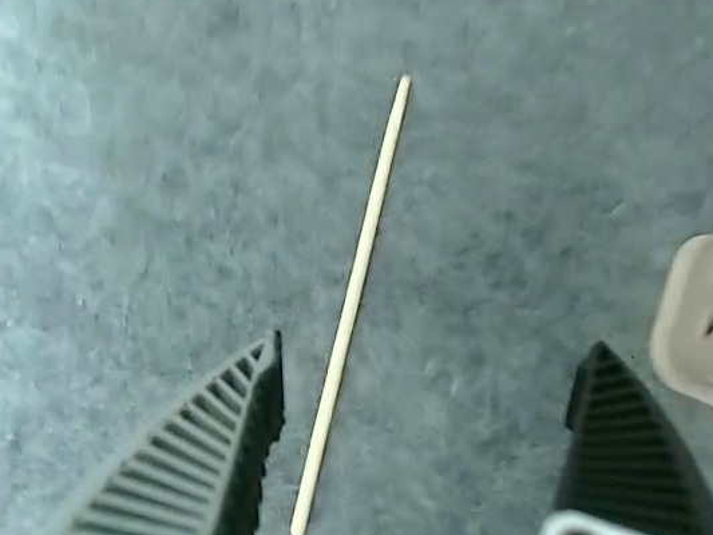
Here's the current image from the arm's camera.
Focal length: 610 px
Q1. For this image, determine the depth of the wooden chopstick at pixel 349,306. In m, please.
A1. 0.237 m

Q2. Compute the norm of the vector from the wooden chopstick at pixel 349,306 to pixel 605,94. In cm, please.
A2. 13.5 cm

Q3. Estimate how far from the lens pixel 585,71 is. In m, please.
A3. 0.249 m

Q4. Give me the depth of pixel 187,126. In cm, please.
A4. 22.5 cm

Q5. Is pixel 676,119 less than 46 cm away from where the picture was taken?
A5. Yes

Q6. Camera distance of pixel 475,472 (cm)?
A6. 24.6 cm

